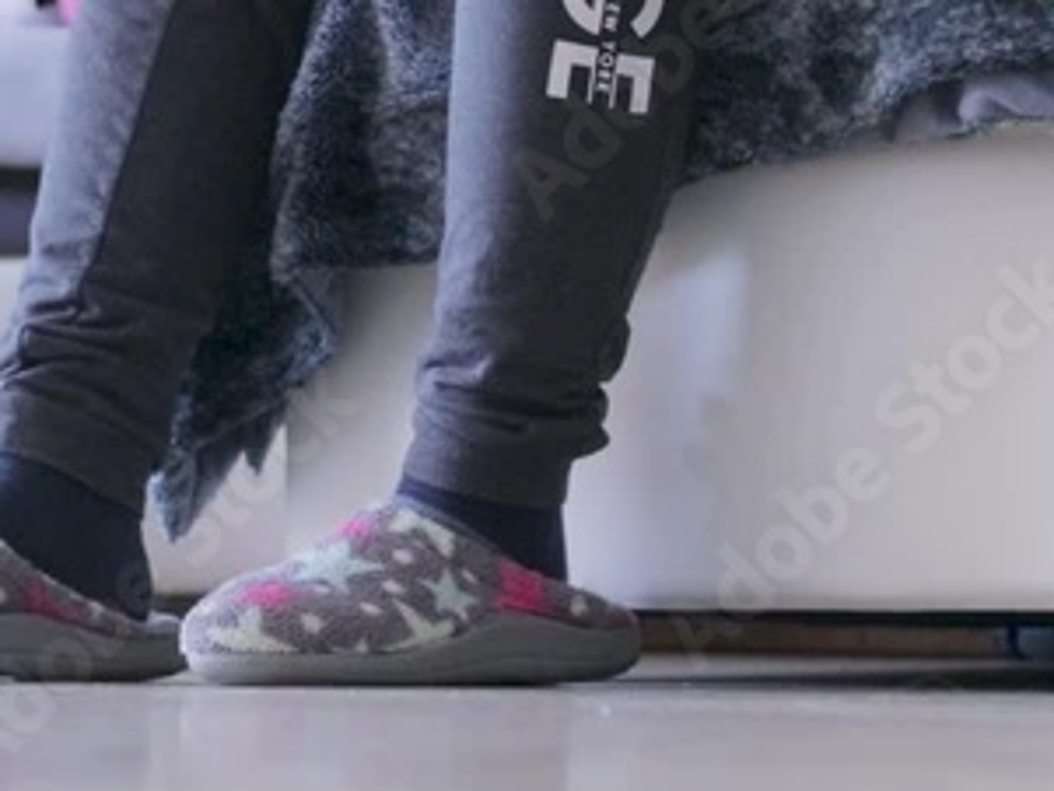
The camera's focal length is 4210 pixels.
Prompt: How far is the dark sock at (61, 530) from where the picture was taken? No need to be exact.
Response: 2.3 metres.

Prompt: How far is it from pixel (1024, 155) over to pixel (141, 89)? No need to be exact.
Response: 0.5 metres.

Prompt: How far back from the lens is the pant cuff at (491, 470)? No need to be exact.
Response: 2.2 metres.

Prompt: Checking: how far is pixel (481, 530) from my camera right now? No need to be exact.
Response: 2.3 metres.

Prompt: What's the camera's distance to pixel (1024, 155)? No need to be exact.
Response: 2.3 metres.

